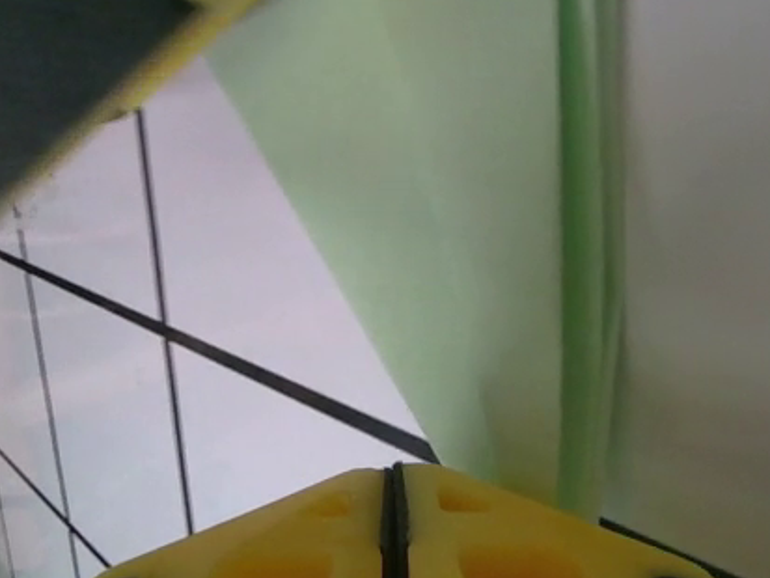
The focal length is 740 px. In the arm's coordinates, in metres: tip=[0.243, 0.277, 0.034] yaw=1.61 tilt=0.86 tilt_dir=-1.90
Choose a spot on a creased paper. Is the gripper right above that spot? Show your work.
Creased paper: pixel (474, 189)
Going straight down, the gripper lands at: (495, 452)
Offset right in the picture ≈ -0.004 m
Offset up in the picture ≈ 0.038 m
Picture right, in the arm's axes = (cos(yaw), sin(yaw)) = (cos(1.61), sin(1.61)) = (-0.039, 0.999)
Picture up, in the arm's axes = (-sin(yaw), cos(yaw)) = (-0.999, -0.039)
Move = offset right × picture right + offset up × picture up = -0.004 × (-0.039, 0.999) + 0.038 × (-0.999, -0.039) = (-0.038, -0.005) m
New position = tip + move = (0.243, 0.277) + (-0.038, -0.005) = (0.205, 0.272) m
Length of the move = √((-0.038)² + (-0.005)²) = 0.038 m
Lined up (within 0.02 m)? 0.038 ≥ 0.02, so no
